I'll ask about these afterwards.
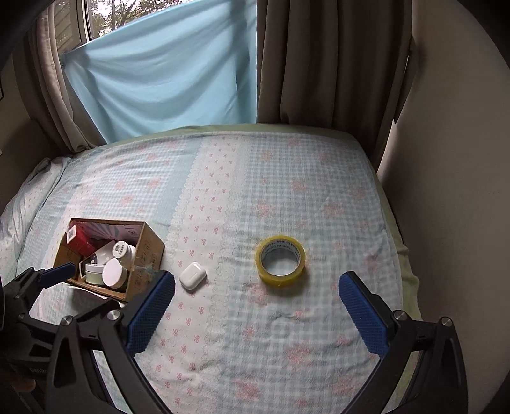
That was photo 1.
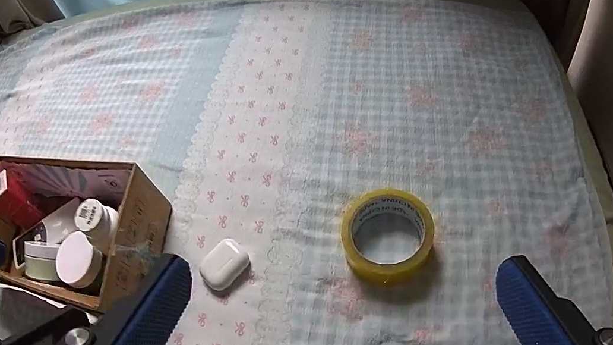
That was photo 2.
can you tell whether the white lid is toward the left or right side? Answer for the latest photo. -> Left.
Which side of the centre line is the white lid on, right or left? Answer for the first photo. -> Left.
